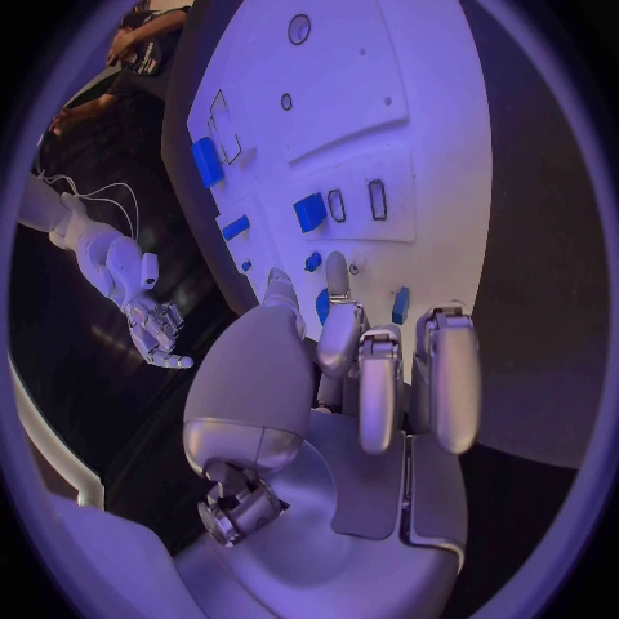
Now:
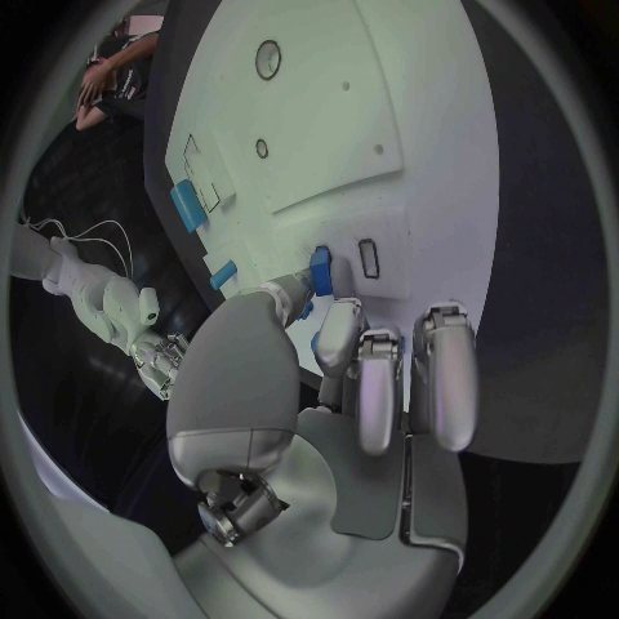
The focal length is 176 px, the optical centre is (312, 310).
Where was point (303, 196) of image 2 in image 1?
[321, 143]
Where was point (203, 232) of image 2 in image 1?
[218, 190]
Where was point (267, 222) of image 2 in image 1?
[284, 173]
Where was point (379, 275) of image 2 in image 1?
[387, 216]
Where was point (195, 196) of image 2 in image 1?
[214, 153]
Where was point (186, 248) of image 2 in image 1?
[198, 212]
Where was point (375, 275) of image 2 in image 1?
[383, 216]
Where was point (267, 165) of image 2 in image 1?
[290, 117]
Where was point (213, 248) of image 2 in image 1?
[227, 204]
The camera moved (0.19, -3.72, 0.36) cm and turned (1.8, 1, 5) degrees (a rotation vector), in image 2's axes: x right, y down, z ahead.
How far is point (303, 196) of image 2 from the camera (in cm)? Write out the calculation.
Match in image 1: (321, 143)
Lens distortion: too large to triangulate
Depth by eye ~ 11.2 cm
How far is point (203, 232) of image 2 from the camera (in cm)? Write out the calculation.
Match in image 1: (218, 190)
Lens distortion: too large to triangulate
Depth by eye ~ 25.4 cm
